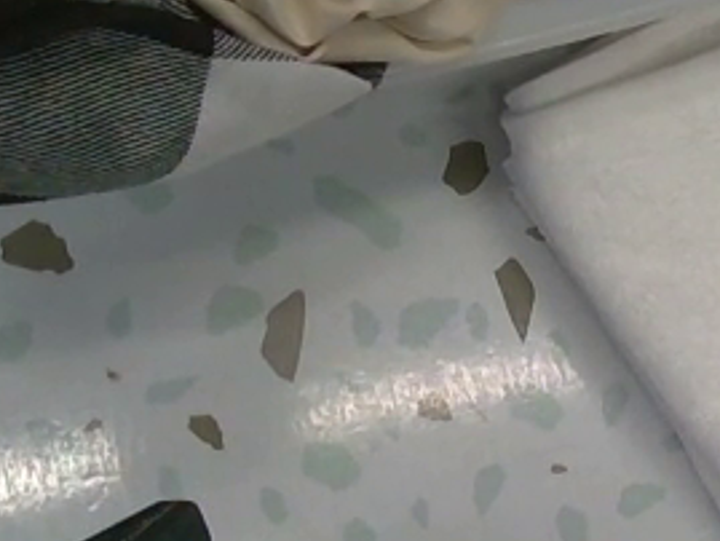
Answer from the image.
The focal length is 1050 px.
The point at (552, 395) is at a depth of 13 inches.
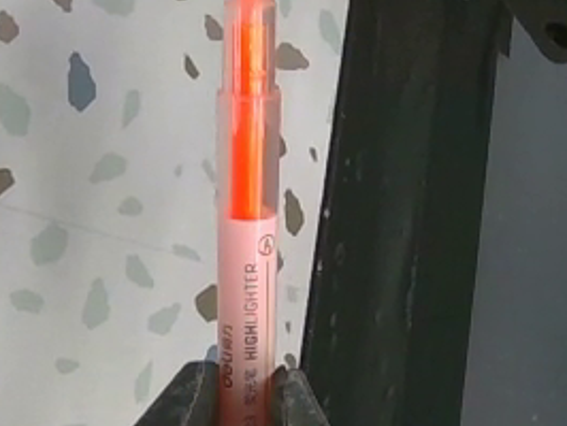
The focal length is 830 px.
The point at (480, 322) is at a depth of 17 inches.
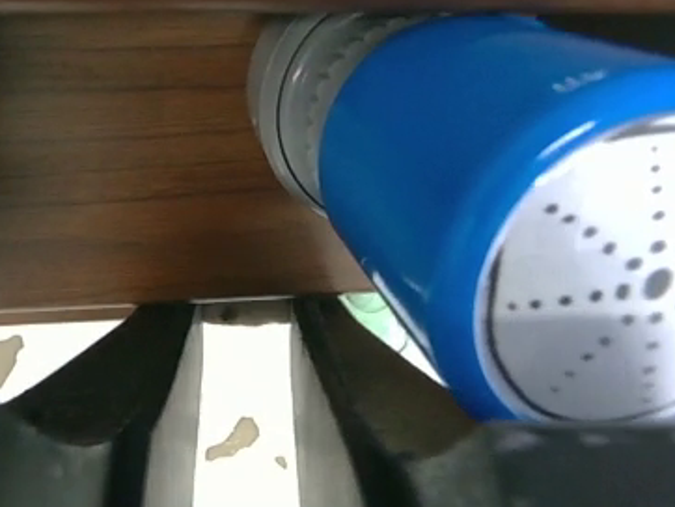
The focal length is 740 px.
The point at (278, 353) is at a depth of 9 inches.
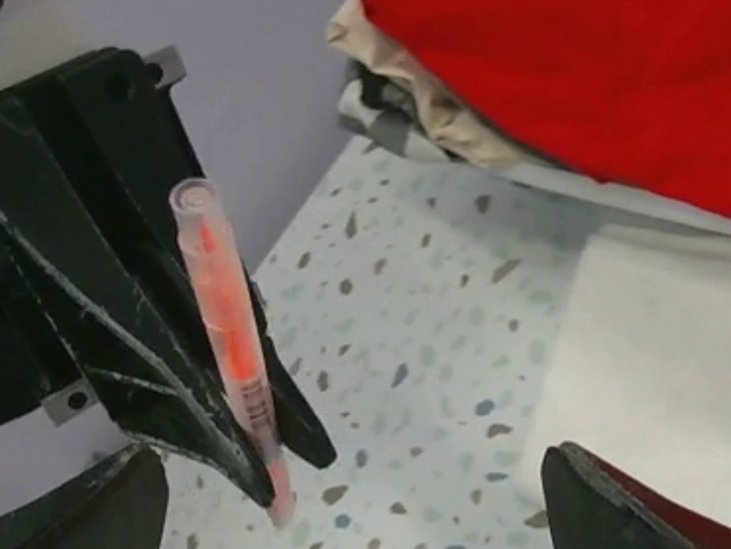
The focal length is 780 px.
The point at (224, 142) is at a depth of 31 inches.
